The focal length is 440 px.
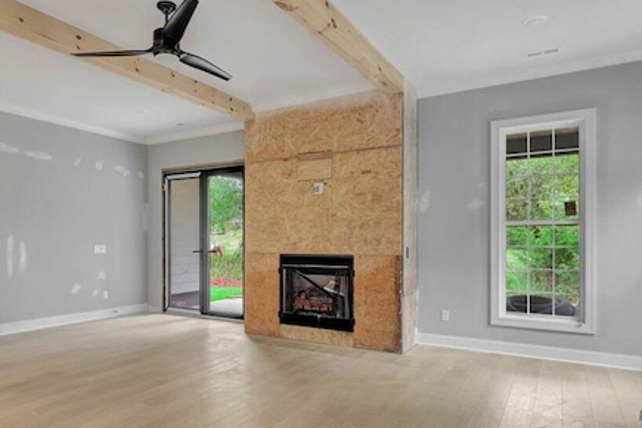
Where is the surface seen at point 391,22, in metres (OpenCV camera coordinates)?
(0.56, -1.56, 3.79)

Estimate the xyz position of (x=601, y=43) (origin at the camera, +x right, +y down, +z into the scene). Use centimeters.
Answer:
(249, -152, 437)

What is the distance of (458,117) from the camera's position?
527 cm

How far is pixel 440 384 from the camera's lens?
382cm

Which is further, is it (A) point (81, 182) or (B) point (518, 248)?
(A) point (81, 182)

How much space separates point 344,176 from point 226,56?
74.4 inches

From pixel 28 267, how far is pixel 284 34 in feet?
15.2

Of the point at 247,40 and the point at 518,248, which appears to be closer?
the point at 247,40

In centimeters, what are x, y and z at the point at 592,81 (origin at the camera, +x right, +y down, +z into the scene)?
(261, -128, 472)

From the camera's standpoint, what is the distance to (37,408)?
291 cm

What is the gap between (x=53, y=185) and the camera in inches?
235

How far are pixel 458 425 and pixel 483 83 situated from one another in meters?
3.65

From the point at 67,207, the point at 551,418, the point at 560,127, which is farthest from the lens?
the point at 67,207

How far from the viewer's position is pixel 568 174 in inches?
192

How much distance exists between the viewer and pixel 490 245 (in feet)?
16.4

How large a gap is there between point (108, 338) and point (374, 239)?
3.45 meters

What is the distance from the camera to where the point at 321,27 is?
10.9 ft

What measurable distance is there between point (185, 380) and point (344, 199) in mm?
2686

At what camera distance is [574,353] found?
4638mm

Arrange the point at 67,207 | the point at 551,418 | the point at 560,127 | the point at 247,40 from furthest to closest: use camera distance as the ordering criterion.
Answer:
1. the point at 67,207
2. the point at 560,127
3. the point at 247,40
4. the point at 551,418

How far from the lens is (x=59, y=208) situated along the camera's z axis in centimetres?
603

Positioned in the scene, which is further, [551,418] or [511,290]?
[511,290]

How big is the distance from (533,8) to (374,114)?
1.83m
